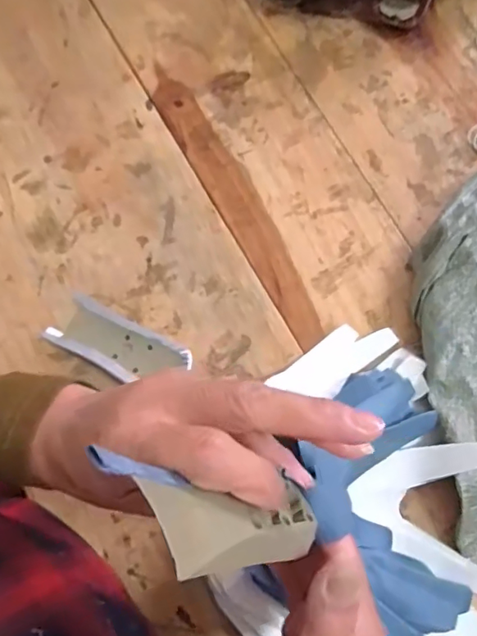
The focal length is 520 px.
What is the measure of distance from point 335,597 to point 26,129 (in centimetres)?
46.9

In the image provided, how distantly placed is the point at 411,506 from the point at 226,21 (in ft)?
1.470

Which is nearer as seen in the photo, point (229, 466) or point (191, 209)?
point (229, 466)

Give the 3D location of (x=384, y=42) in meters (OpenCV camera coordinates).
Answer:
(0.137, -0.238, 0.495)

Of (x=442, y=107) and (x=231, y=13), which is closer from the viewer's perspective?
(x=442, y=107)

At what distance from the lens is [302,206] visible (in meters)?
0.452

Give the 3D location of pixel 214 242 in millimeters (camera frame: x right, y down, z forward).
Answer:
(-14, -57, 452)

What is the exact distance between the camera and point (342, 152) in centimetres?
46.3

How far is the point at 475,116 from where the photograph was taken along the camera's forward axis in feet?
1.500

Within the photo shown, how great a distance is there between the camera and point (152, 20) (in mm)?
539

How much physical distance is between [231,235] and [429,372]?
0.196 m

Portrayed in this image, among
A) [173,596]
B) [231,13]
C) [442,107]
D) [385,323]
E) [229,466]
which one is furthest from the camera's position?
[231,13]

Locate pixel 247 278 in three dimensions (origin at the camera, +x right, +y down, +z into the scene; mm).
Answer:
(13, -28, 435)

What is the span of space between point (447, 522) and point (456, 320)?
0.148m

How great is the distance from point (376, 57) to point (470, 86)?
86 mm

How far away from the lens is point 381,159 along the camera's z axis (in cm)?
45.4

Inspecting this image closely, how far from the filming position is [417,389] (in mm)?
367

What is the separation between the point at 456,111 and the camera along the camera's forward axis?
0.461 metres

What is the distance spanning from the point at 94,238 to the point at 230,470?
333 mm

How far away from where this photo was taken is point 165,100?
19.85 inches

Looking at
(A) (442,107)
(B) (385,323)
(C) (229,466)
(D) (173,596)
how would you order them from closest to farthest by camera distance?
(C) (229,466)
(D) (173,596)
(B) (385,323)
(A) (442,107)

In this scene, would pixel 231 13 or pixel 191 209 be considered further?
pixel 231 13

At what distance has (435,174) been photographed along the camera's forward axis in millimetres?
440
